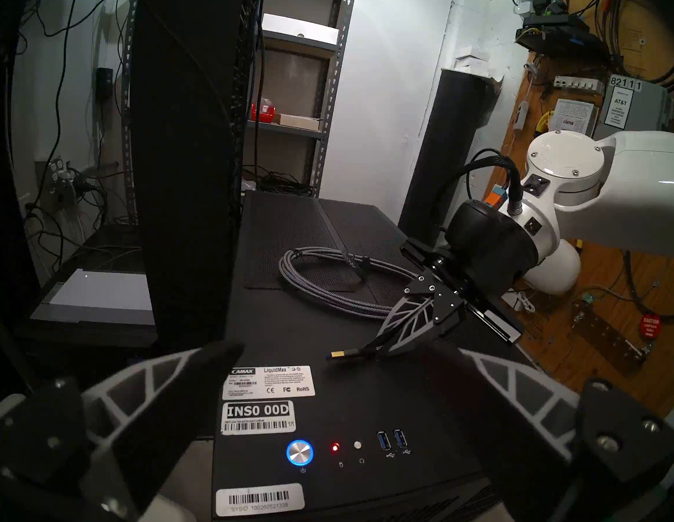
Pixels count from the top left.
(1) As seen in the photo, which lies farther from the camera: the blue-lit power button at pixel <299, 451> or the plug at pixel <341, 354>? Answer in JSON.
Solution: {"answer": "plug"}
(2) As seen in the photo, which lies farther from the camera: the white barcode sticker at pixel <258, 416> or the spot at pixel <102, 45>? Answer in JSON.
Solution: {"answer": "spot at pixel <102, 45>"}
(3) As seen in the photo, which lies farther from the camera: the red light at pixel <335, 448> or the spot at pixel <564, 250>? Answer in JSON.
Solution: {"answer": "spot at pixel <564, 250>"}
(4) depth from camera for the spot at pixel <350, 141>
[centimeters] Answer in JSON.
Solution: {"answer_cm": 166.9}
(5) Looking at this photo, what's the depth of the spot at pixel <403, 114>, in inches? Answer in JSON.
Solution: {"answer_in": 65.6}
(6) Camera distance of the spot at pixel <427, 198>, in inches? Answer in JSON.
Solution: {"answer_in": 66.9}
